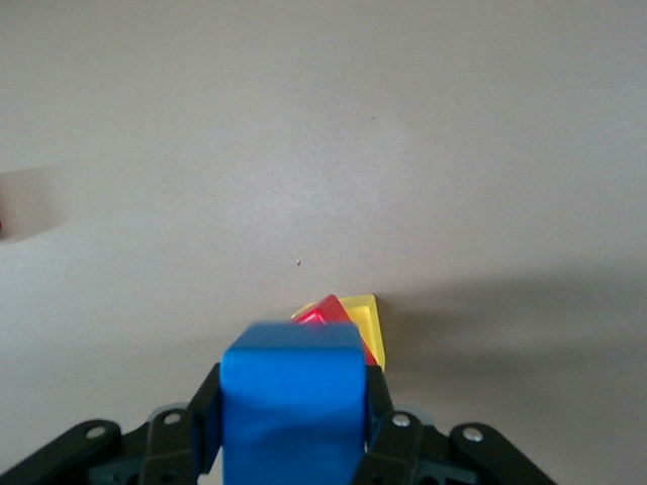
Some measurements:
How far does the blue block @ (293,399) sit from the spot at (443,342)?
The distance is about 16.8 cm.

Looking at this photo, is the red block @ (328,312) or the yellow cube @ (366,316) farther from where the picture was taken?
The yellow cube.

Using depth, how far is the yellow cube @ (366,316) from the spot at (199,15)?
Straight line: 25.4 cm.

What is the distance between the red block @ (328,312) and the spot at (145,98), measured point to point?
My estimate is 23.1 cm.

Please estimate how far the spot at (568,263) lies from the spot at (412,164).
They're about 12.1 cm apart.

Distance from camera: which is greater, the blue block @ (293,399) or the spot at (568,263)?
The spot at (568,263) is the farther one.

